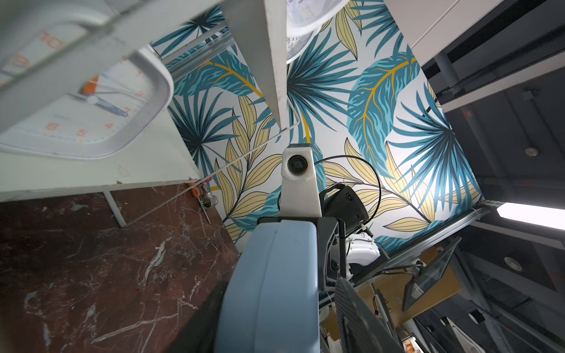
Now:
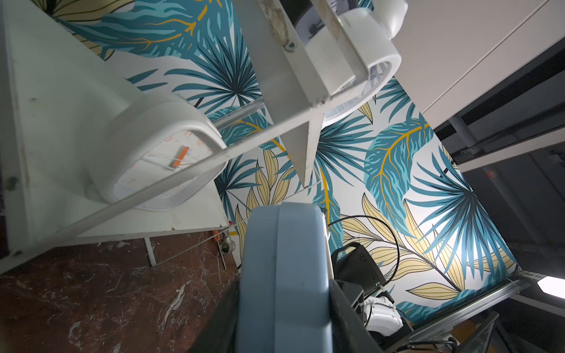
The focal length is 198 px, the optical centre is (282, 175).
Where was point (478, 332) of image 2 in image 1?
[442, 254]
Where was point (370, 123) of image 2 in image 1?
[354, 59]
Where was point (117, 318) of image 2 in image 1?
[85, 282]
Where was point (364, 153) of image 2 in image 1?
[347, 95]
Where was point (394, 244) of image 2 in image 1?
[374, 186]
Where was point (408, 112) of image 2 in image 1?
[395, 44]
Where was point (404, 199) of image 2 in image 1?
[386, 141]
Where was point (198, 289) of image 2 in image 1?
[180, 244]
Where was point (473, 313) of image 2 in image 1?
[439, 239]
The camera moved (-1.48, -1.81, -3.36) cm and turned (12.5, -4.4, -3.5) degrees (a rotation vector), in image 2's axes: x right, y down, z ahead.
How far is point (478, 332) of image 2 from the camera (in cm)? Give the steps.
In image 1: (442, 254)
Lens distortion: small, but non-square pixels can throw off triangulation
Estimated depth ≈ 56.2 cm
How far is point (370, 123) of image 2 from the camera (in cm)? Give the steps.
In image 1: (354, 59)
Lens distortion: small, but non-square pixels can throw off triangulation
Estimated depth ≈ 84.6 cm
